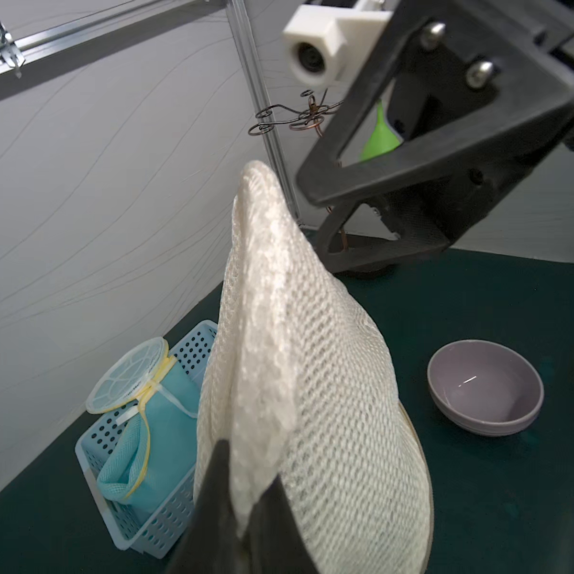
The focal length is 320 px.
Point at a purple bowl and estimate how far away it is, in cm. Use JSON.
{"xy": [485, 383], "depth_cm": 42.0}
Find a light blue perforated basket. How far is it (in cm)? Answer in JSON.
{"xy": [144, 533], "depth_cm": 38.9}
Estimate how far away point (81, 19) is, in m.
0.522
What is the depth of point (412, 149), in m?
0.105
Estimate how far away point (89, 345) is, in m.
0.693
